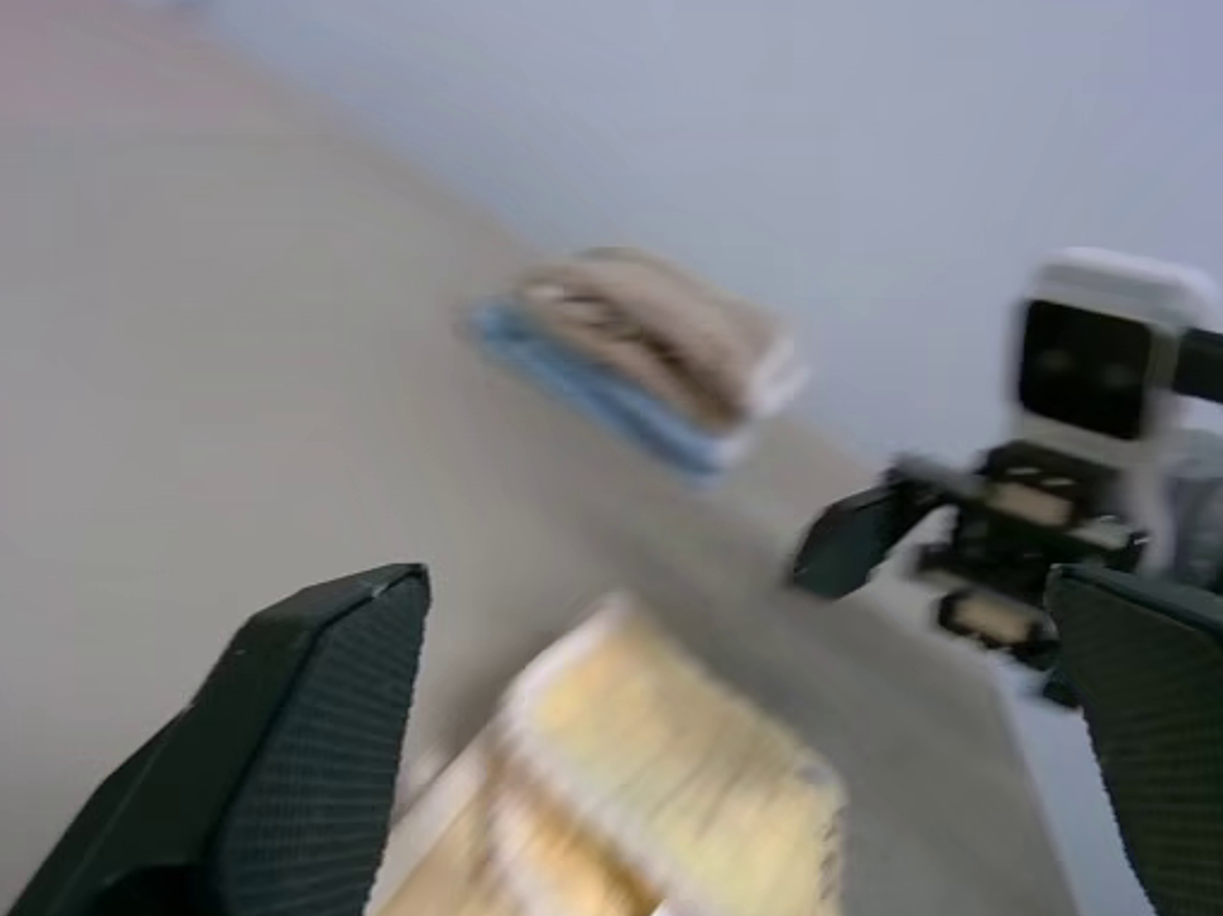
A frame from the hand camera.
What would a ruler say the towel located at column 696, row 346 is, lengthwise, in meters?
0.14
Compute the depth of the towel located at column 696, row 346 in camera coordinates. Measure in meters.
0.47
Please tell me the depth of the blue cloth as seen from the camera. Measure in meters.
0.49
